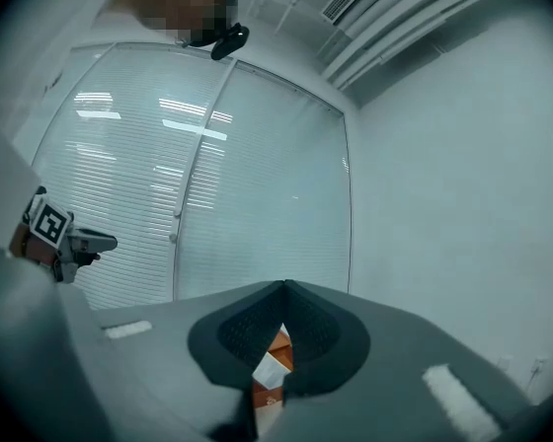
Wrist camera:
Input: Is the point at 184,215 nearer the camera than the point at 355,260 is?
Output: Yes
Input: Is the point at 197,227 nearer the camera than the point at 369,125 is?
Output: Yes
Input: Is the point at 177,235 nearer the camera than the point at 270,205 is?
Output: Yes
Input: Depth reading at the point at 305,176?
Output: About 837 mm.
